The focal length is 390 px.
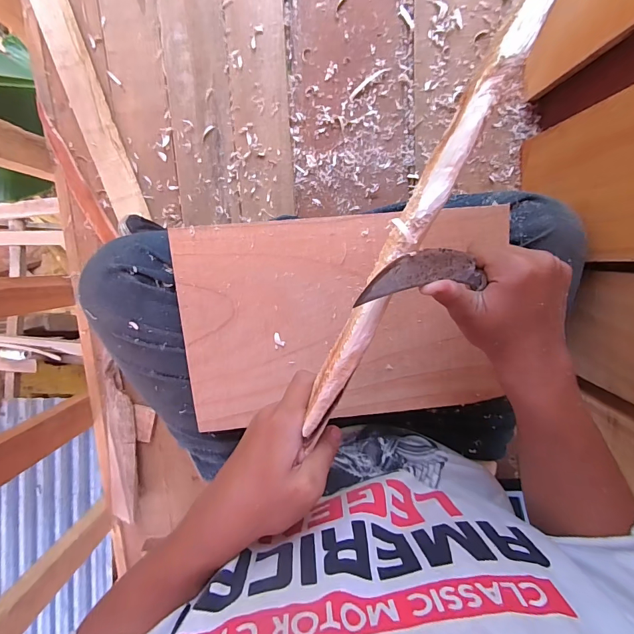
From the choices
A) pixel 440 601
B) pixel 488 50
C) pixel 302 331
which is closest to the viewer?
pixel 440 601

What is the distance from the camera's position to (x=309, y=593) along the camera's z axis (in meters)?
0.246

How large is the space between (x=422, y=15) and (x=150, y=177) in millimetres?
454

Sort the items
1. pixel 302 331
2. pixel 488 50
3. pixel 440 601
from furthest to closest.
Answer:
pixel 488 50
pixel 302 331
pixel 440 601

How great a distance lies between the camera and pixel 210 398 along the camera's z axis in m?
0.391

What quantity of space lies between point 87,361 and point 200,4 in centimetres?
56.3

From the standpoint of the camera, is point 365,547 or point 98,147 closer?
point 365,547

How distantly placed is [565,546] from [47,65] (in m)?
0.833

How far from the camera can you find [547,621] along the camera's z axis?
22.2cm

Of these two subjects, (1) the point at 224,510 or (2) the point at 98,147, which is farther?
(2) the point at 98,147

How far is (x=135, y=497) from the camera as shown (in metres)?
0.661

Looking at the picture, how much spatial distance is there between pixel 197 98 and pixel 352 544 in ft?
1.979

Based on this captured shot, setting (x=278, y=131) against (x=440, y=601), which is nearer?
(x=440, y=601)

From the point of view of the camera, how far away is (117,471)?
650 millimetres

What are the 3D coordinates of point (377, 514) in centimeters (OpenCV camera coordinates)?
(4.8, 15.9, 31.0)

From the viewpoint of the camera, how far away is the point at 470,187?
1.897ft

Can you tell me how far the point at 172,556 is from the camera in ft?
0.947

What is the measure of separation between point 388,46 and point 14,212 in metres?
1.751

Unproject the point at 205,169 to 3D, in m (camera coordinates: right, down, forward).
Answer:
(-0.170, -0.224, 0.587)

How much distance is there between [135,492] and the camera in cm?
65.9

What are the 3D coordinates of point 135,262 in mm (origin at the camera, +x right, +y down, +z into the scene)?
(-180, -54, 383)

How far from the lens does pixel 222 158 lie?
585 millimetres

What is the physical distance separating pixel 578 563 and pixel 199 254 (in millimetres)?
387
